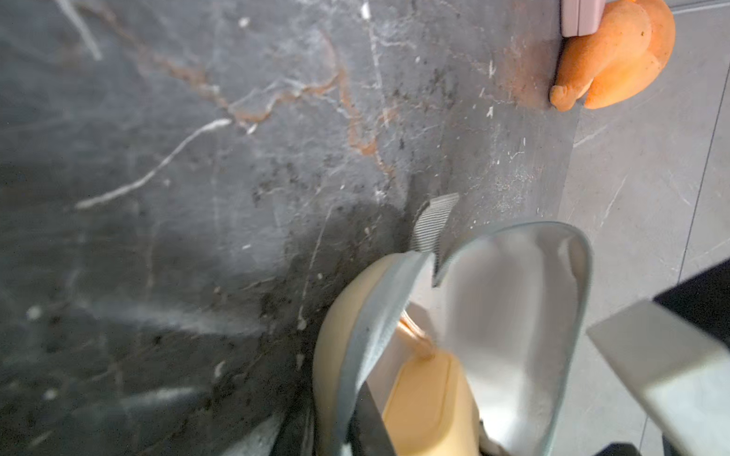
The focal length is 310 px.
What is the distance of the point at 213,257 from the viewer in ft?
0.230

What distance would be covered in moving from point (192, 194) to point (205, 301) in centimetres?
2.4

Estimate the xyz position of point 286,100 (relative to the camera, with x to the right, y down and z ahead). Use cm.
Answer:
(-2.1, -3.1, 8.0)

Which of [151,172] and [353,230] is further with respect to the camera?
[353,230]

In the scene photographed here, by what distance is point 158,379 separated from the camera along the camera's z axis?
0.064 metres

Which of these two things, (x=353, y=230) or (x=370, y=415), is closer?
(x=370, y=415)

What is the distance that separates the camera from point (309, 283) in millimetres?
99

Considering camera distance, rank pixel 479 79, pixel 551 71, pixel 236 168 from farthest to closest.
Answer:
pixel 551 71 > pixel 479 79 > pixel 236 168

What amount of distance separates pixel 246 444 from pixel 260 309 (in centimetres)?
3.9

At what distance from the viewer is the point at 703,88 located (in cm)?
59.1

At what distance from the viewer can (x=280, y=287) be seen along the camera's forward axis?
89mm

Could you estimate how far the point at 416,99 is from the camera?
0.435 feet

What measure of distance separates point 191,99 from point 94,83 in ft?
0.053

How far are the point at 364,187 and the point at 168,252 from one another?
0.068 metres

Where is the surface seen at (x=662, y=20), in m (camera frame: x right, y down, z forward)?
(0.331, -0.218, 0.390)

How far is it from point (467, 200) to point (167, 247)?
0.585 ft

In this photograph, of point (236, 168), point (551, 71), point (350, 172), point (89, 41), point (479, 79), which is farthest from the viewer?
point (551, 71)

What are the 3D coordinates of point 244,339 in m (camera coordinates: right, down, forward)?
(-0.033, 0.028, 0.082)

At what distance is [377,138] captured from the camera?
0.378 feet

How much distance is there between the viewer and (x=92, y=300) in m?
0.052

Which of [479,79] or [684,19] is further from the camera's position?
[684,19]

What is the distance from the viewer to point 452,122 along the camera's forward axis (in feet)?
0.546

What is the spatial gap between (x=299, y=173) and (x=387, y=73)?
0.171 ft
